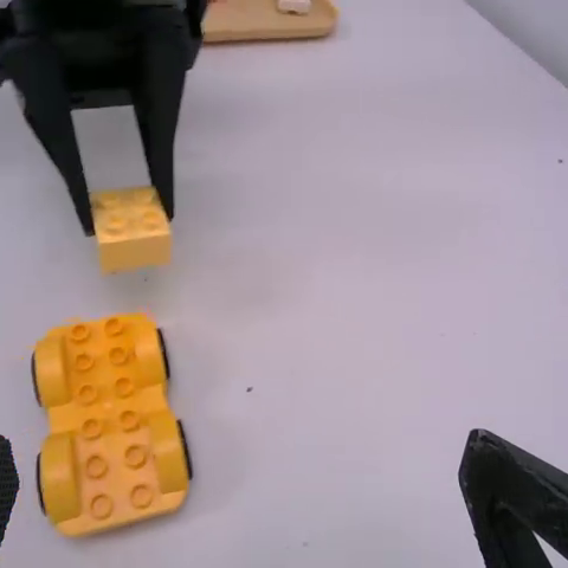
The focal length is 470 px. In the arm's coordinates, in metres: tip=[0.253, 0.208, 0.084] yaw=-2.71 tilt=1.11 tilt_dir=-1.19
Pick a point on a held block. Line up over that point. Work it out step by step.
Held block: at (133, 243)
Spot straight below the gripper: (206, 551)
Error right in the picture ≈ -0.038 m
Error up in the picture ≈ 0.106 m
Picture right, in the arm's axes = (cos(yaw), sin(yaw)) = (cos(-2.71), sin(-2.71)) = (-0.908, -0.418)
Picture up, in the arm's axes = (-sin(yaw), cos(yaw)) = (0.418, -0.908)
Move = error right × picture right + error up × picture up = -0.038 × (-0.908, -0.418) + 0.106 × (0.418, -0.908) = (0.079, -0.080) m
New position = tip + move = (0.253, 0.208) + (0.079, -0.080) = (0.332, 0.128) m
Distance to move = √(0.079² + (-0.080)²) = 0.112 m
Lined up before moving (within 0.02 m)? 0.112 ≥ 0.02, so no
